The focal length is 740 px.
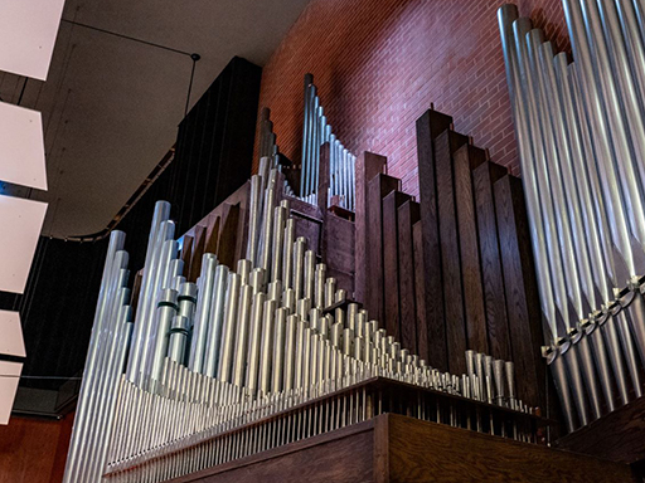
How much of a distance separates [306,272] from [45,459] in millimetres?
8894

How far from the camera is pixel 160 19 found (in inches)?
338

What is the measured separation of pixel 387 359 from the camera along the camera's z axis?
10.5 feet

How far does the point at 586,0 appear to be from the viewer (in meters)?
3.24

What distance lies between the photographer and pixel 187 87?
9.58 metres

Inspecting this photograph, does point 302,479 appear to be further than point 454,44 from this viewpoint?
No

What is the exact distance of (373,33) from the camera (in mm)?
6334

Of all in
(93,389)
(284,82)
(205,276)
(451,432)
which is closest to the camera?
(451,432)

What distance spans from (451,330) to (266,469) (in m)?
1.18

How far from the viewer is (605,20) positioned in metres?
3.06

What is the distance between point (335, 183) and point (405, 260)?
143cm

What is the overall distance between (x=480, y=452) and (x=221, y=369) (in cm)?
160

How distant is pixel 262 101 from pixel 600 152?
20.8ft

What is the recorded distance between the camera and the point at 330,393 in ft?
8.97

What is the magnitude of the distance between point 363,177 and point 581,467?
2460 mm

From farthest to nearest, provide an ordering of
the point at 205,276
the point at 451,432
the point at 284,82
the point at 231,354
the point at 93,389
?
the point at 284,82 > the point at 93,389 > the point at 205,276 > the point at 231,354 > the point at 451,432

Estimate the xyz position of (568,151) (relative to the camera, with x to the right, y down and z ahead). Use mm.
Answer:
(1056, -386, 3101)

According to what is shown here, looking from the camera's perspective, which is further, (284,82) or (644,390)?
(284,82)

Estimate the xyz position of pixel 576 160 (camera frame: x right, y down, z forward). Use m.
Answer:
(1.07, -0.34, 3.03)

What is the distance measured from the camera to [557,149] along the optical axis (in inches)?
126

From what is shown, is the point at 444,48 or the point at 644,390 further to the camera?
the point at 444,48

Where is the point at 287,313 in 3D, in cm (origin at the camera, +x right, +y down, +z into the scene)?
(-17, 36, 365)

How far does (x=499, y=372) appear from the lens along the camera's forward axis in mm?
2945
